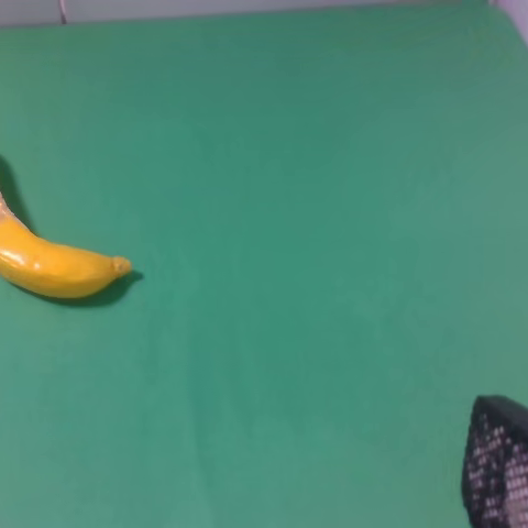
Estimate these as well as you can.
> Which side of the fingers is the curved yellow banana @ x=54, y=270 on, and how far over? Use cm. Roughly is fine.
left: 8cm
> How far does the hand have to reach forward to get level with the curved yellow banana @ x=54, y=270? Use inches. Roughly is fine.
approx. 11in
